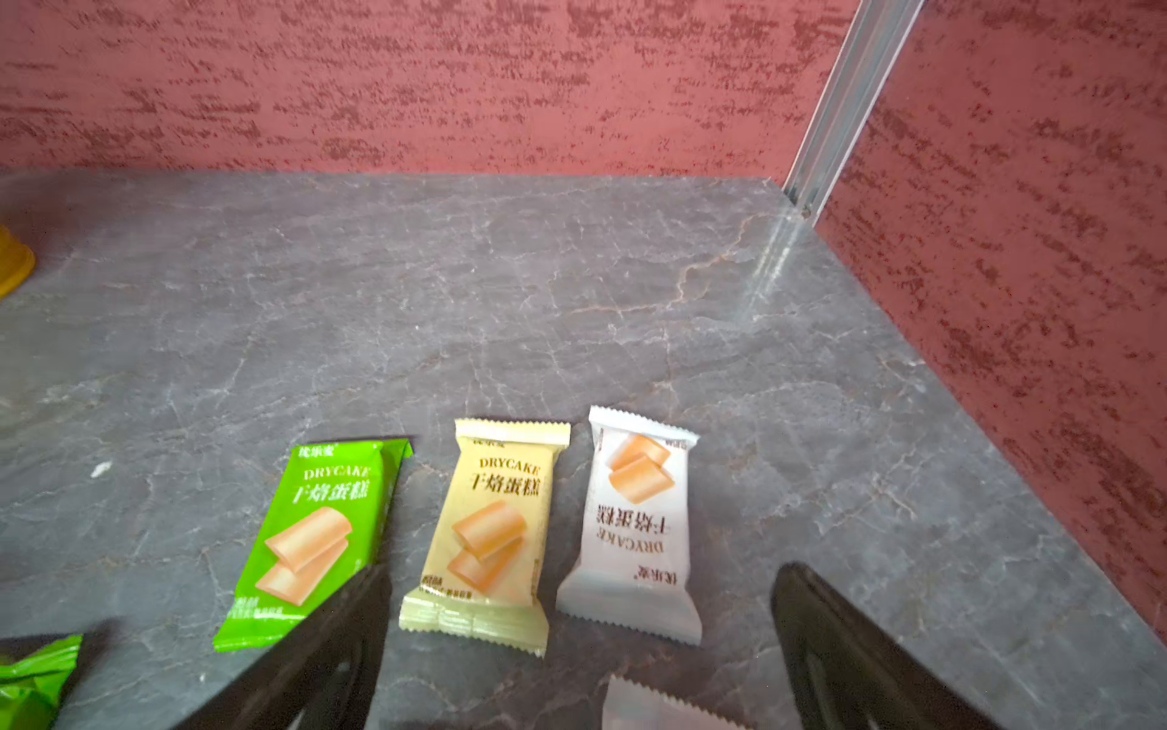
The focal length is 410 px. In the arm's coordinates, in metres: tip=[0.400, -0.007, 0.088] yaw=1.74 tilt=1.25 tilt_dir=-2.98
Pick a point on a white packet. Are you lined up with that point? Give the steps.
White packet: at (626, 581)
Going straight down, the gripper lands at: (570, 666)
Gap right in the picture ~ 0.020 m
Gap up in the picture ~ 0.023 m
Picture right, in the arm's axes = (cos(yaw), sin(yaw)) = (cos(1.74), sin(1.74)) = (-0.168, 0.986)
Picture up, in the arm's axes = (-sin(yaw), cos(yaw)) = (-0.986, -0.168)
Move = gap right * picture right + gap up * picture up = 0.020 * (-0.168, 0.986) + 0.023 * (-0.986, -0.168) = (-0.026, 0.016) m
Target = tip + move = (0.400, -0.007) + (-0.026, 0.016) = (0.374, 0.009) m
Length of the move = sqrt((-0.026)**2 + 0.016**2) = 0.031 m
Lined up (within 0.02 m)? 0.031 >= 0.02, so no
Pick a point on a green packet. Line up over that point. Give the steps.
Green packet: at (318, 541)
Going straight down, the gripper lands at: (570, 666)
Gap right in the picture ~ -0.097 m
Gap up in the picture ~ 0.033 m
Picture right, in the arm's axes = (cos(yaw), sin(yaw)) = (cos(1.74), sin(1.74)) = (-0.168, 0.986)
Picture up, in the arm's axes = (-sin(yaw), cos(yaw)) = (-0.986, -0.168)
Move = gap right * picture right + gap up * picture up = -0.097 * (-0.168, 0.986) + 0.033 * (-0.986, -0.168) = (-0.016, -0.101) m
Target = tip + move = (0.400, -0.007) + (-0.016, -0.101) = (0.384, -0.108) m
Length of the move = sqrt((-0.016)**2 + (-0.101)**2) = 0.102 m
Lined up before moving (within 0.02 m)? 0.102 >= 0.02, so no
